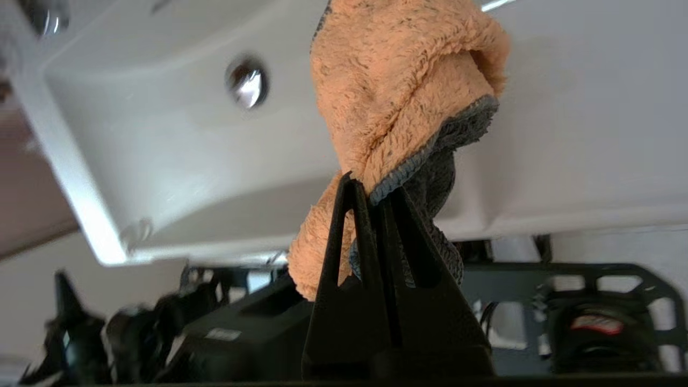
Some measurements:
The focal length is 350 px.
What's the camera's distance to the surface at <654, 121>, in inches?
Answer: 10.2 in from the camera.
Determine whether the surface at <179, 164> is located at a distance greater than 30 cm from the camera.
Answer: yes
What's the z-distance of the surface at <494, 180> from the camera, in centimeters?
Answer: I'd estimate 33.3 cm.
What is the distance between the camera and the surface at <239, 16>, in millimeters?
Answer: It's roughly 426 mm from the lens.
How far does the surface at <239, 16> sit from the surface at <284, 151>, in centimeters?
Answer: ~18.6 cm
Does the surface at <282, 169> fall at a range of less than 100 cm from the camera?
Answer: yes
